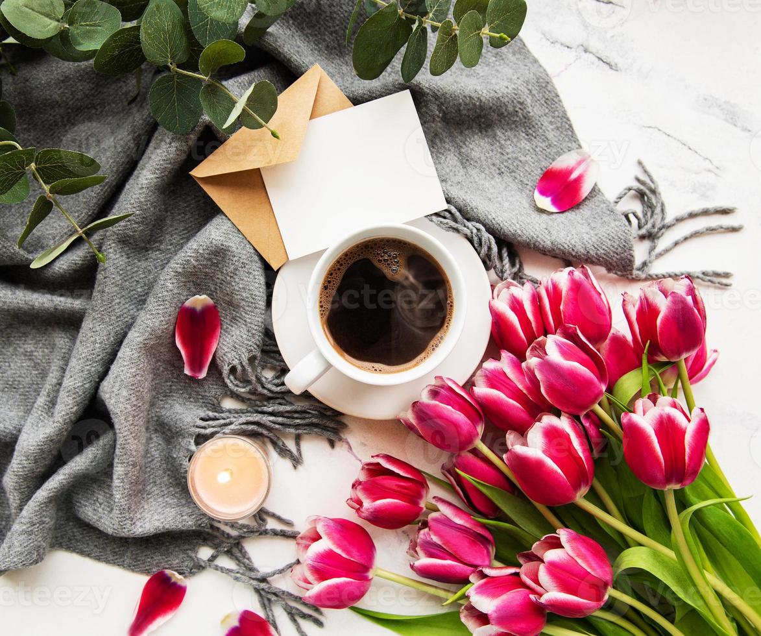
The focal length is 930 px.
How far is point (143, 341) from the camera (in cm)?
62.6
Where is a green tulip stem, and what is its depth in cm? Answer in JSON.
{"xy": [694, 564], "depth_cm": 53.8}
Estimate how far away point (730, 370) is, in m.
0.644
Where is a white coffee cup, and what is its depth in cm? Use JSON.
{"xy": [338, 360], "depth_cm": 58.9}
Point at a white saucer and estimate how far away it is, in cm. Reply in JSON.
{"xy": [370, 394], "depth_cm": 62.1}
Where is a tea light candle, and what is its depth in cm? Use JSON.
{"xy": [229, 477], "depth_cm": 62.6}
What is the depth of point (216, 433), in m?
0.642
